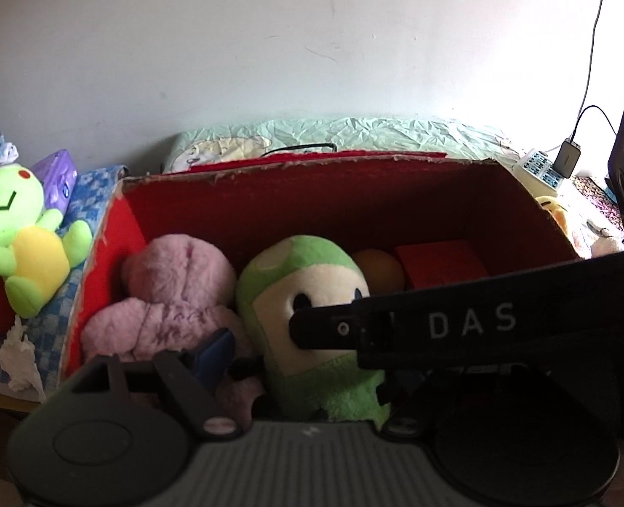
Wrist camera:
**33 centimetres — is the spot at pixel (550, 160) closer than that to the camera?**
Nope.

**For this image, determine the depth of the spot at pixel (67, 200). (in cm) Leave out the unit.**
38.3

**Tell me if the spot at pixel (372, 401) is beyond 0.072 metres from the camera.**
Yep.

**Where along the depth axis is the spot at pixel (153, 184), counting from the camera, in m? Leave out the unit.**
0.183

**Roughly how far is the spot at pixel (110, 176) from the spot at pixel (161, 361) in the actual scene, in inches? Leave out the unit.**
18.7

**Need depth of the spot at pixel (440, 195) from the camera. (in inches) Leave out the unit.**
9.5

